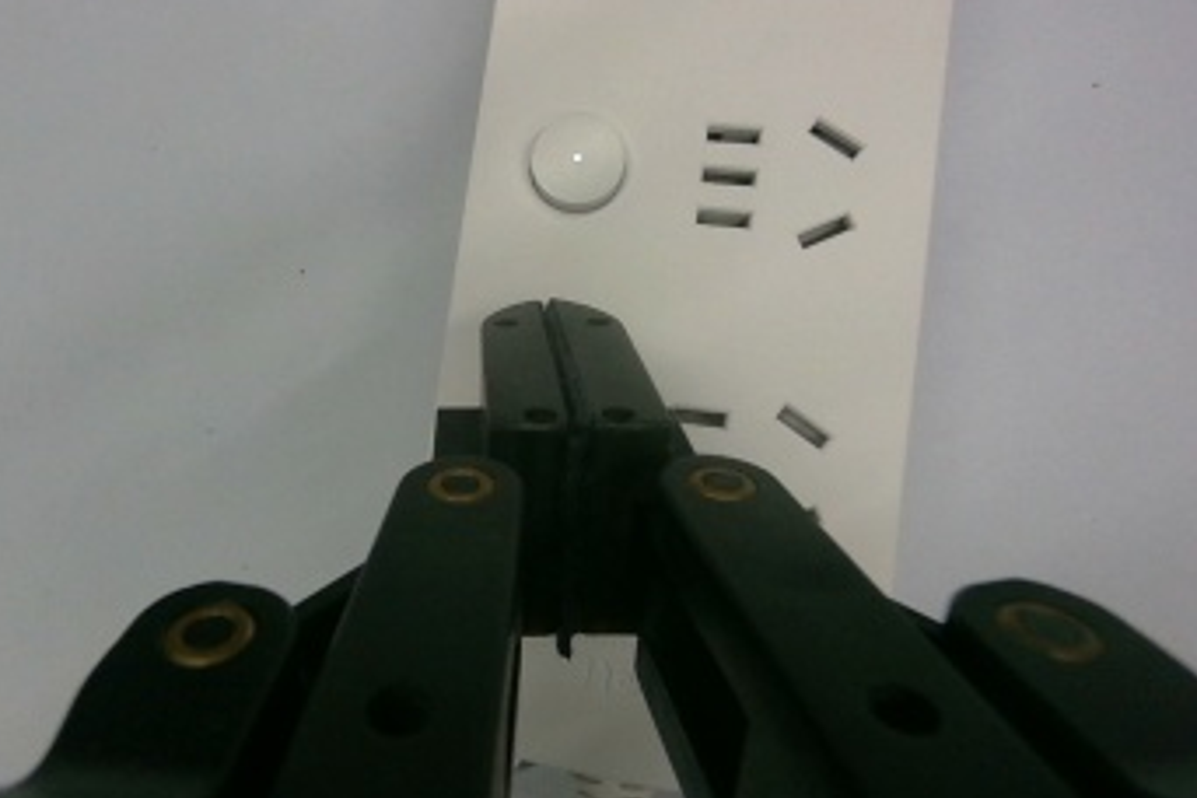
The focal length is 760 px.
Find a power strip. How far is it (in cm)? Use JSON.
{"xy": [708, 131], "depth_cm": 12.0}
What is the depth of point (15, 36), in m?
0.178
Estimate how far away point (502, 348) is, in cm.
9.5
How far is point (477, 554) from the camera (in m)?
0.066
